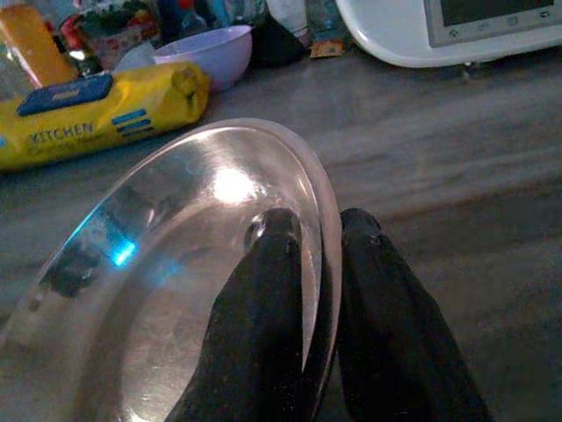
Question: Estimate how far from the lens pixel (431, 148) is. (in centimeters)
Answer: Estimated at 22 cm.

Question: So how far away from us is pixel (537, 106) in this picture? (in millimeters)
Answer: Depth: 232 mm.

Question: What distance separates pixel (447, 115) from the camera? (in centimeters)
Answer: Somewhere near 25 cm.

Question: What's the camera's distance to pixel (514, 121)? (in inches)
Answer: Somewhere near 9 in.

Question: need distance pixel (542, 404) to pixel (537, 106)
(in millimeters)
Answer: About 204 mm, straight-line.

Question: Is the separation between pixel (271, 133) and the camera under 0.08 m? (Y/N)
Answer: N

